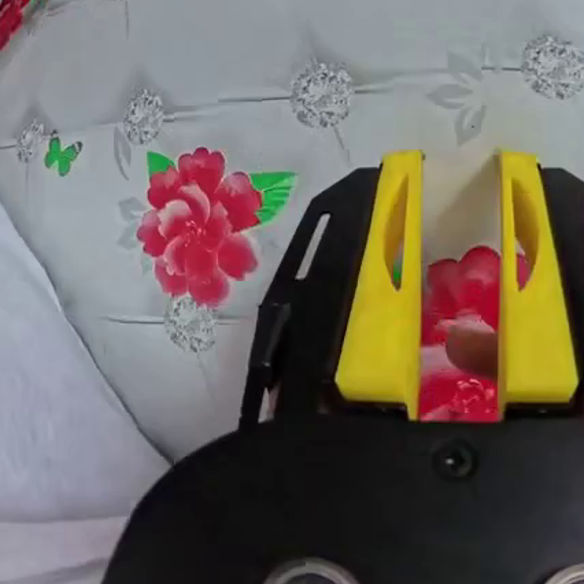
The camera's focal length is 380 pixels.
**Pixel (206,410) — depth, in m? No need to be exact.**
About 0.25 m from the camera.

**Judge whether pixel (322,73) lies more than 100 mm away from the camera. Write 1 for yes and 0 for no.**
1

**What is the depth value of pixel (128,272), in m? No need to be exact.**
Depth: 0.25 m.

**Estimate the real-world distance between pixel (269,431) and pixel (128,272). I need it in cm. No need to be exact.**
It comes to 22 cm.

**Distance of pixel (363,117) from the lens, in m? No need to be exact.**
Looks like 0.18 m.

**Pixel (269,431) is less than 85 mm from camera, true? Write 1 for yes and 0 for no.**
1

